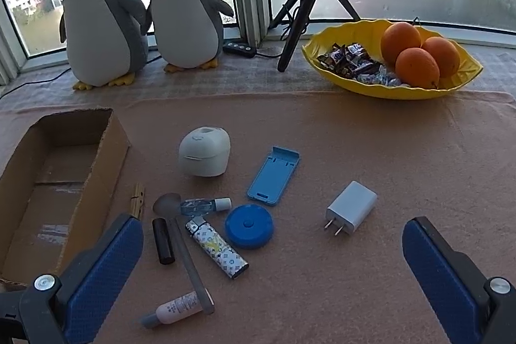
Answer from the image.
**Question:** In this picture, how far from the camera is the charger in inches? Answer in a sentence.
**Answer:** Seen from the camera, the charger lies at a depth of 11.9 in.

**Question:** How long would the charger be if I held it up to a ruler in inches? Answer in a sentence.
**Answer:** The true length of the charger, not its pixel size, is 2.1 in.

